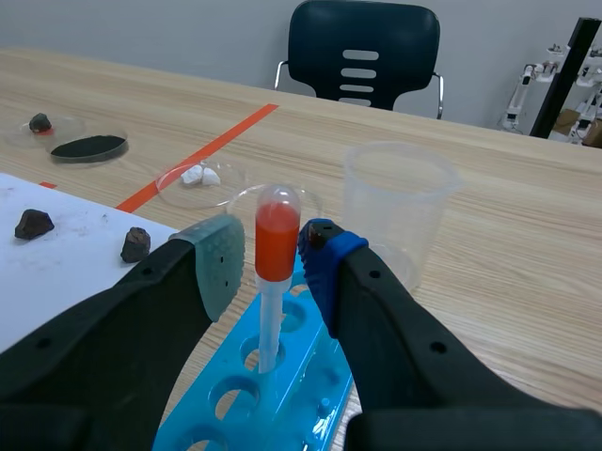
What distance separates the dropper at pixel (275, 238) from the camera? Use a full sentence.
The dropper at pixel (275, 238) sits 110 millimeters from the camera.
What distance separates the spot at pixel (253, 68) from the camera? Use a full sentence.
The spot at pixel (253, 68) sits 1207 millimeters from the camera.
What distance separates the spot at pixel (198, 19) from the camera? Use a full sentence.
The spot at pixel (198, 19) sits 1084 millimeters from the camera.
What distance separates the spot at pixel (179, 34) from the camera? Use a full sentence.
The spot at pixel (179, 34) sits 1098 millimeters from the camera.
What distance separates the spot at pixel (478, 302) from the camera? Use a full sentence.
The spot at pixel (478, 302) sits 279 millimeters from the camera.
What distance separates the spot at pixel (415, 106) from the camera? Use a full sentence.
The spot at pixel (415, 106) sits 1278 millimeters from the camera.
